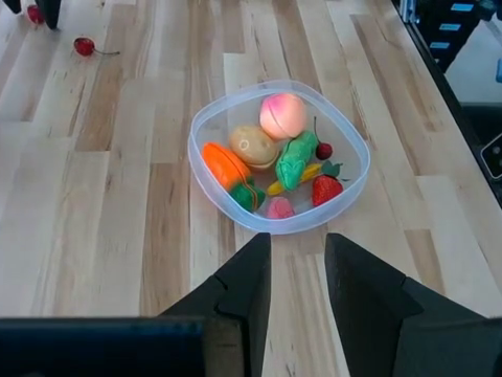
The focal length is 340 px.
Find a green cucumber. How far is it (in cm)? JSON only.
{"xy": [298, 160], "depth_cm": 34.4}
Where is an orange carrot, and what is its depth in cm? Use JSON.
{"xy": [222, 164], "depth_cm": 33.7}
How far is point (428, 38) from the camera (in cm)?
77.9
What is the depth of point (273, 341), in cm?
29.5
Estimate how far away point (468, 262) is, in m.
0.362
